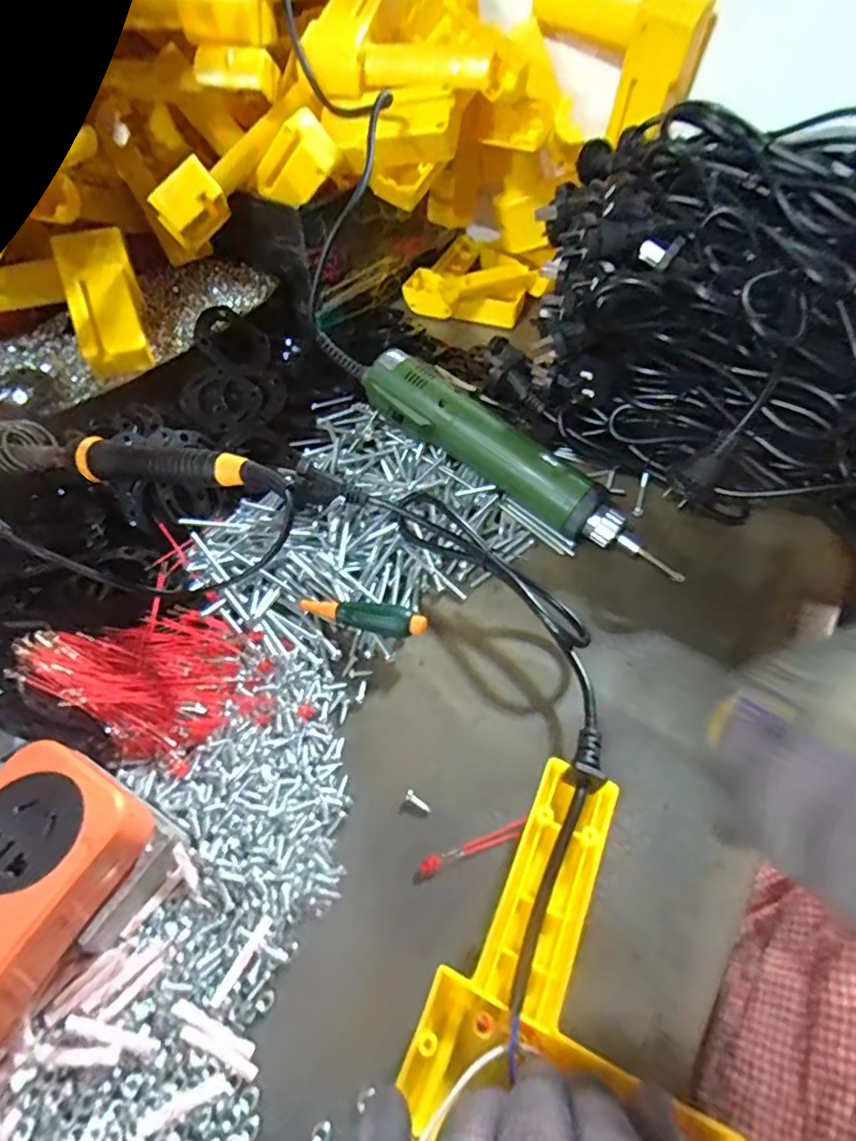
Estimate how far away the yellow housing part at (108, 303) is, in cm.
40.0
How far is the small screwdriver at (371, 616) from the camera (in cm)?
32.6
